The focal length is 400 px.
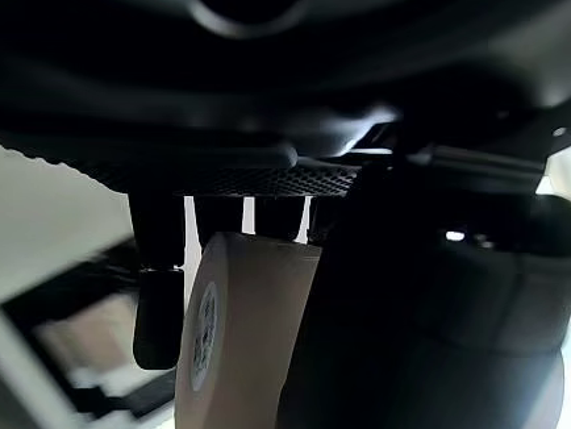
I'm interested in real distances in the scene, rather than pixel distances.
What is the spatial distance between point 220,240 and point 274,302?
1.02 inches

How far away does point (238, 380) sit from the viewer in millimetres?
93

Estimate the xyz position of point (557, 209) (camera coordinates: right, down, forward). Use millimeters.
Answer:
(41, 0, 66)

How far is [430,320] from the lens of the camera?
0.061 meters

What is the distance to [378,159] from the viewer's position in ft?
0.247

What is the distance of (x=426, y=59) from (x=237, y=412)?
8.2 centimetres

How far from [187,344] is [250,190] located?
0.186 ft

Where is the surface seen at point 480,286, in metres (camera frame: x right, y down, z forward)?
(0.028, 0.011, 0.059)

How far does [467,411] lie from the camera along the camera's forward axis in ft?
0.206

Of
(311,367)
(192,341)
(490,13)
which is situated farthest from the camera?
(192,341)

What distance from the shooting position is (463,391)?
6.2 cm

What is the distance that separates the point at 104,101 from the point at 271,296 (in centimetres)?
6.1

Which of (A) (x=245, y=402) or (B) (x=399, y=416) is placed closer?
(B) (x=399, y=416)

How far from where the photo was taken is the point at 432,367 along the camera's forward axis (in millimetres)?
61

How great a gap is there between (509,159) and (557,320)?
2.5cm

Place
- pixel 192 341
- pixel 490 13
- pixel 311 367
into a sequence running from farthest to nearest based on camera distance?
pixel 192 341, pixel 311 367, pixel 490 13

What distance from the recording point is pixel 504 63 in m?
0.051

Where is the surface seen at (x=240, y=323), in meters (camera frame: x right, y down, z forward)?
(-0.011, 0.027, 0.096)

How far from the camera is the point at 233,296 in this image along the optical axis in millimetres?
98

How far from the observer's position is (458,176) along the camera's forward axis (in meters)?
0.063

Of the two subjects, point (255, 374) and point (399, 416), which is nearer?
point (399, 416)

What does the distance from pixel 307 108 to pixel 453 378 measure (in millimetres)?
46

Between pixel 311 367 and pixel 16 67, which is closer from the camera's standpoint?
pixel 16 67
